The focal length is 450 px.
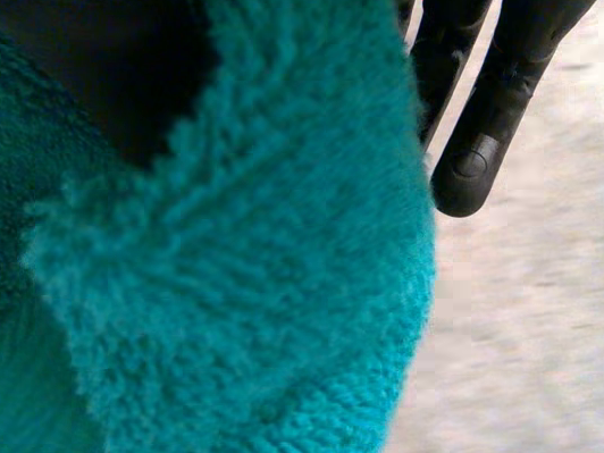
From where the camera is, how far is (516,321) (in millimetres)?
452

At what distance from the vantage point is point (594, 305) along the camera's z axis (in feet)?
1.432

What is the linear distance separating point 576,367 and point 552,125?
25.8 cm

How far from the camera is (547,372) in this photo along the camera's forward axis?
1.425 ft

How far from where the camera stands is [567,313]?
17.37 inches

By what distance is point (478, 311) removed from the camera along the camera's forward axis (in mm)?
463

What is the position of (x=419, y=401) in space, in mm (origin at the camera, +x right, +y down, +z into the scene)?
(120, 178, 459)

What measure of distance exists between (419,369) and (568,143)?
0.296m

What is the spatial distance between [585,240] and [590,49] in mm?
228

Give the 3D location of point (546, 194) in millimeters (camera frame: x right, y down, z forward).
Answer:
(265, -34, 471)

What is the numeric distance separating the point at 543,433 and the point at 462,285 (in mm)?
155

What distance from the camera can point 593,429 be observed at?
415 millimetres

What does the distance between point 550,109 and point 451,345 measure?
0.944 ft

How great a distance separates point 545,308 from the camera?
0.447 meters

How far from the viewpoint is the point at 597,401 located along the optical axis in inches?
16.49

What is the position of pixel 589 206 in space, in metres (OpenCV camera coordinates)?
(0.305, -0.021, 0.457)

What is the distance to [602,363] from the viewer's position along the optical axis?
424 millimetres
